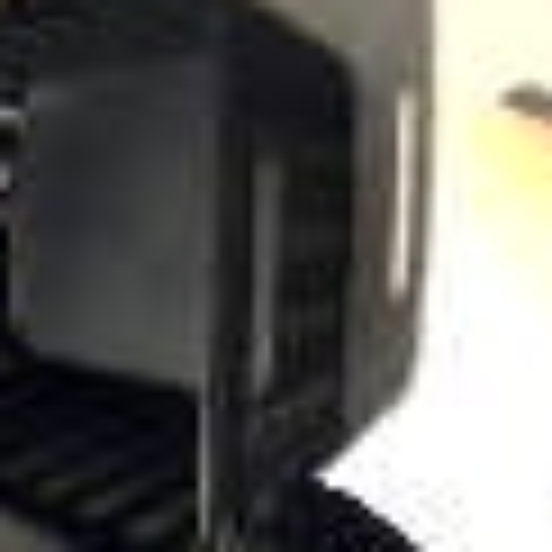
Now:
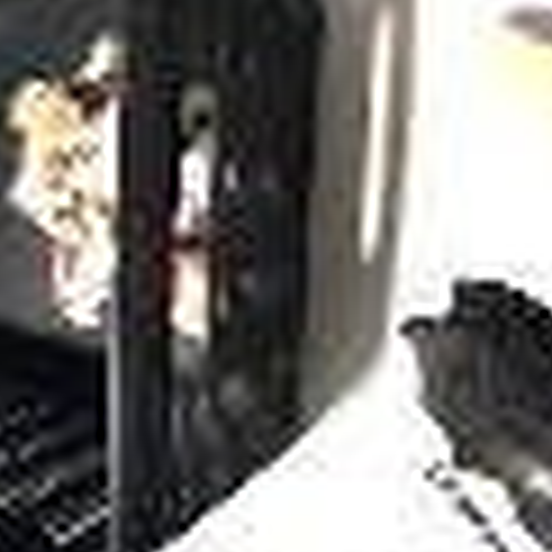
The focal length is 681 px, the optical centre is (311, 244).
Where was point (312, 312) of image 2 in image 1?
[350, 346]
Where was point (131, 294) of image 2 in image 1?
[219, 332]
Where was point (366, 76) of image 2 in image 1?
[393, 149]
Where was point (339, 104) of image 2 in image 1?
[371, 173]
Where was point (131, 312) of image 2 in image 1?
[219, 346]
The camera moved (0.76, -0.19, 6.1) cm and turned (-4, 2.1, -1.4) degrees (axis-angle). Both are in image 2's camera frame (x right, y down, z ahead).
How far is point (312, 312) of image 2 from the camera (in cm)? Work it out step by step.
Match in image 1: (350, 346)
Lens distortion: small
Corrected for the turn = (350, 346) rotated by (4, -2.1, 1.4) degrees = (323, 298)
Shift in y = 298 - 312 = -14 px
Pixels from centre = 298 - 244 = 54 px
Depth = (focal length * move down - pixels from centre * move ahead) / shift = (681 * (-0.19) - 54 * 6.1) / (-14) = (-129.39 - 329.4) / (-14) = -458.79 / (-14) = 32.8 cm
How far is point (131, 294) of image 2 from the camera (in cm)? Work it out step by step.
Match in image 1: (219, 332)
Lens distortion: small
Corrected for the turn = (219, 332) rotated by (4, -2.1, 1.4) degrees = (193, 282)
Shift in x = 193 - 131 = 62 px
Pixels from centre = 193 - 311 = -118 px
Depth = (focal length * move right - pixels from centre * move ahead) / shift = (681 * 0.76 - (-118) * 6.1) / 62 = (517.56 - (-719.8)) / 62 = 1237.36 / 62 = 20.0 cm
